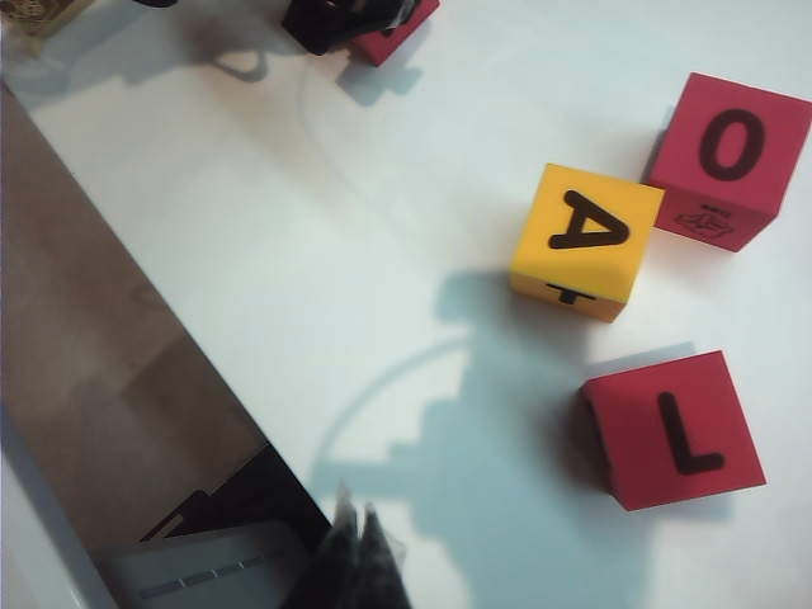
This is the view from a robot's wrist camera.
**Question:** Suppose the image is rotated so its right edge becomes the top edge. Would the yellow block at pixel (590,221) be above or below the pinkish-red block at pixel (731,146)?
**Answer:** below

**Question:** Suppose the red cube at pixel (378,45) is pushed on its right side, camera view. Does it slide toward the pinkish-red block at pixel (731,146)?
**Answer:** no

